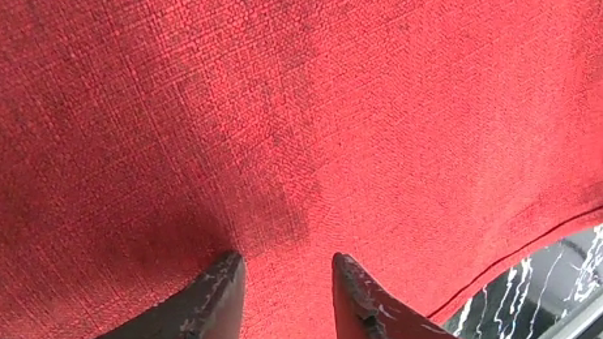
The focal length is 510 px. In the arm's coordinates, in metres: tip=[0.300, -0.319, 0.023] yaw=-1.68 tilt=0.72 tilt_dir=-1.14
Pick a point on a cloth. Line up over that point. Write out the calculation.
Cloth: at (140, 80)
Spot straight below the gripper: (271, 253)
Error right in the picture: about -0.033 m
Error up in the picture: about 0.059 m
Picture right, in the arm's axes = (cos(yaw), sin(yaw)) = (cos(-1.68), sin(-1.68)) = (-0.109, -0.994)
Picture up, in the arm's axes = (-sin(yaw), cos(yaw)) = (0.994, -0.109)
Move = error right * picture right + error up * picture up = -0.033 * (-0.109, -0.994) + 0.059 * (0.994, -0.109) = (0.062, 0.026) m
New position = tip + move = (0.300, -0.319) + (0.062, 0.026) = (0.362, -0.293) m
Length of the move = sqrt(0.062^2 + 0.026^2) = 0.067 m
Lined up before the move (within 0.02 m)? 0.067 >= 0.02, so no
